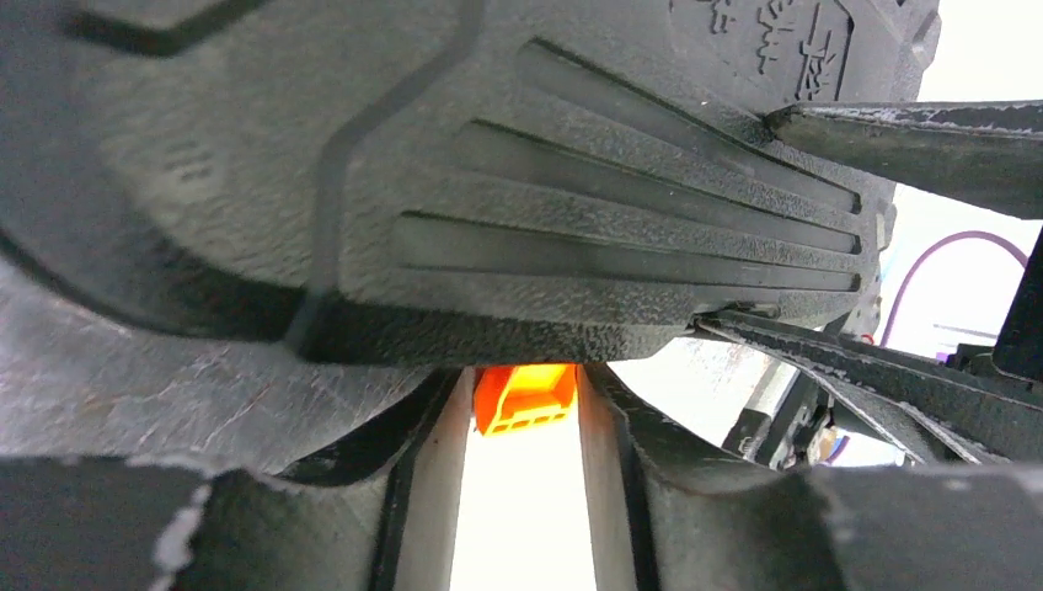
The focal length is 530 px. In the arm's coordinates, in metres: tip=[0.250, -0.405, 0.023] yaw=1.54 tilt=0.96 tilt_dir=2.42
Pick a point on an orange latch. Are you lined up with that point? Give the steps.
Orange latch: at (527, 393)
Where the gripper would land if lowered vertically: (523, 363)
Offset right in the image ≈ 0.001 m
Offset up in the image ≈ -0.009 m
Image right, in the arm's axes = (cos(yaw), sin(yaw)) = (cos(1.54), sin(1.54)) = (0.031, 1.000)
Image up, in the arm's axes = (-sin(yaw), cos(yaw)) = (-1.000, 0.031)
Move = offset right × image right + offset up × image up = 0.001 × (0.031, 1.000) + (-0.009) × (-1.000, 0.031) = (0.009, 0.001) m
New position = tip + move = (0.250, -0.405) + (0.009, 0.001) = (0.259, -0.404) m
Length of the move = √(0.009² + 0.001²) = 0.009 m
Lined up (within 0.02 m)? 0.009 < 0.02, so yes
